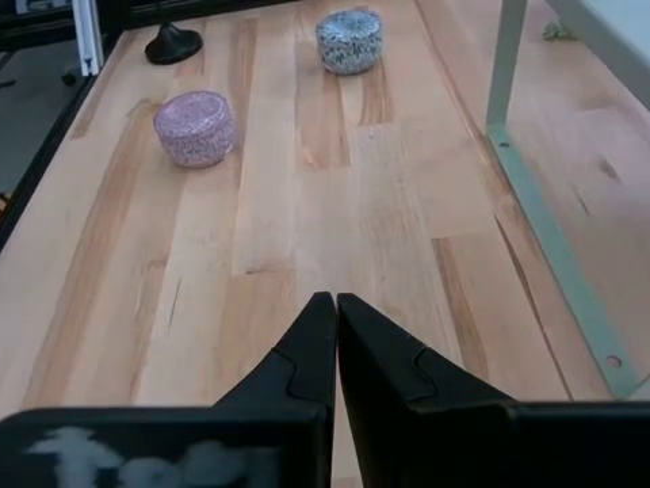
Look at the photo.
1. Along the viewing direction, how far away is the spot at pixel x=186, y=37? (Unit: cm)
I'd estimate 50.1 centimetres.
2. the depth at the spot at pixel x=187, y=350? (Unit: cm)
Around 25.4 centimetres.
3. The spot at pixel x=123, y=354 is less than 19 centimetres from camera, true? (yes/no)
no
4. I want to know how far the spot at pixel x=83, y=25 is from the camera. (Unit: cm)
50.0 centimetres or so.
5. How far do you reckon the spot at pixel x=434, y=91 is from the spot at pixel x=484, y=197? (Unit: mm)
I'd say 135 millimetres.
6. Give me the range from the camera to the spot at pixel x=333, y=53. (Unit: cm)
Roughly 40.7 centimetres.
